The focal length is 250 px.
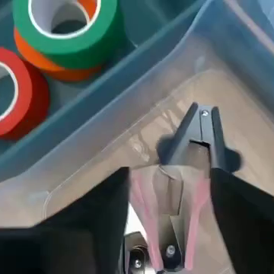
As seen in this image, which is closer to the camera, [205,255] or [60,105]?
[205,255]

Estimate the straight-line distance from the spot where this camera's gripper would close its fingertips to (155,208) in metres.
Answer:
0.026

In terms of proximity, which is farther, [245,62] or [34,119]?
[34,119]

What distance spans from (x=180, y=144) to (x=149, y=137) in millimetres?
32

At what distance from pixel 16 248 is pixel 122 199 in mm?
54

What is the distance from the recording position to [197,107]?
160mm

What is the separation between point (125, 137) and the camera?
0.180 m

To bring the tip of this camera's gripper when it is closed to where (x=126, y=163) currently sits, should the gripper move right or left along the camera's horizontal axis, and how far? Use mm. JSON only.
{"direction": "left", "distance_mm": 23}

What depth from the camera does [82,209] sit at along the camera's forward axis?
0.222ft

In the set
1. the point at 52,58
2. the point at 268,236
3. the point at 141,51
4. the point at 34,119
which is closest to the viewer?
the point at 268,236

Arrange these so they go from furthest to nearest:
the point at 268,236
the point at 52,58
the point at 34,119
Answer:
1. the point at 34,119
2. the point at 52,58
3. the point at 268,236

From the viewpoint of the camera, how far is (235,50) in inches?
6.02

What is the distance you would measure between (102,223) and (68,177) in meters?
0.127

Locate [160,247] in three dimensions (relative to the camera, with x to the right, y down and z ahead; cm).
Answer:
(1.2, 5.4, 12.1)

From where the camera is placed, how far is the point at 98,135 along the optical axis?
0.175 m

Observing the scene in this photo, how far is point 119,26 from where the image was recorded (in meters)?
0.150

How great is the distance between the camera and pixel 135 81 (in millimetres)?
127

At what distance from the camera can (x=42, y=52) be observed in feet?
0.471

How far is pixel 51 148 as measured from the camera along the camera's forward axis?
0.421ft

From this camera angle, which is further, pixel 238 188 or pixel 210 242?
pixel 210 242

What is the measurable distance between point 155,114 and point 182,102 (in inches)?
0.84

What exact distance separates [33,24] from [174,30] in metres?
0.085

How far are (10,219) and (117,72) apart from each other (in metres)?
0.147

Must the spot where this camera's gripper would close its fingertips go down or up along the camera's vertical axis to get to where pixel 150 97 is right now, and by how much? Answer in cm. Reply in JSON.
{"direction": "up", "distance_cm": 4.7}

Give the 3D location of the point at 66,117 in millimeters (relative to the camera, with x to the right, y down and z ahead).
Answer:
(-31, -9, 112)

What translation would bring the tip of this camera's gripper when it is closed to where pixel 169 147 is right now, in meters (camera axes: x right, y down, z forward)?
(0.004, -0.012, 0.043)

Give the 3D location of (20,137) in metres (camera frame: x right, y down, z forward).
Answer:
(-0.083, 0.000, 0.180)
